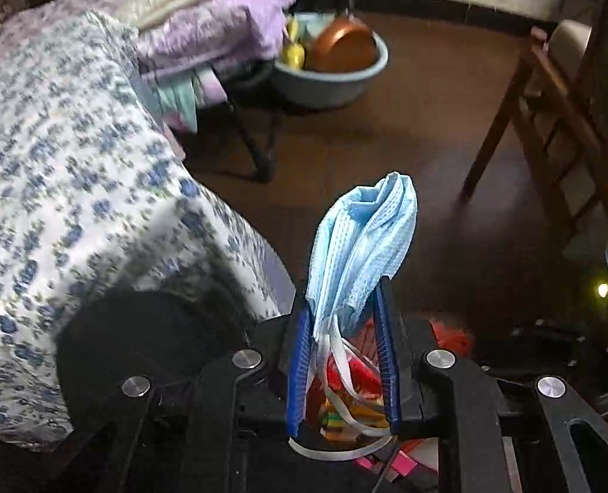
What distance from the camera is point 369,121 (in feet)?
3.22

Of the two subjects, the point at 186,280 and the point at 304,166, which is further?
the point at 304,166

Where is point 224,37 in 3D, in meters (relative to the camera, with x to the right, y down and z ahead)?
(-0.140, -0.337, 0.519)

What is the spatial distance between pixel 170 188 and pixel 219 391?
0.18m

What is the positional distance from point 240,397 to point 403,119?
104.3 cm

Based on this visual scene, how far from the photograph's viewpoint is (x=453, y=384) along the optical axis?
0.228ft

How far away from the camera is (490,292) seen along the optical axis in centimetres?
71.9

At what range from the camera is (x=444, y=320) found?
2.282 feet

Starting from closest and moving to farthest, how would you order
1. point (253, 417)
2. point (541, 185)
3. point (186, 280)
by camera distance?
point (253, 417) → point (186, 280) → point (541, 185)

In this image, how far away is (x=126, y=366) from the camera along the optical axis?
0.615 feet

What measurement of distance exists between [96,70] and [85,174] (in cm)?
15.1

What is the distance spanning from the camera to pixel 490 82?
3.650 ft

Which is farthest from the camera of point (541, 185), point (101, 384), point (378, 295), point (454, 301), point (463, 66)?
point (463, 66)

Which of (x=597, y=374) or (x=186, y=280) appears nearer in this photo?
(x=597, y=374)

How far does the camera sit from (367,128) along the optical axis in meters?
0.97

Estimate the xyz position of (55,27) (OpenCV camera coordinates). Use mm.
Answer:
(-402, -312, 387)

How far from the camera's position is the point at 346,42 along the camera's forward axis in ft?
2.76

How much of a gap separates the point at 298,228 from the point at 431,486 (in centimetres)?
63.1

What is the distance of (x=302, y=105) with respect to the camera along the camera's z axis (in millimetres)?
982

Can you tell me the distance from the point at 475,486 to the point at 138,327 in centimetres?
20.7

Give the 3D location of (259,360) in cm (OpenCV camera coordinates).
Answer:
(-1.1, 2.7, 8.3)

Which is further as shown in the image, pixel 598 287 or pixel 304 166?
pixel 304 166

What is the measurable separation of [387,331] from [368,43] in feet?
3.26
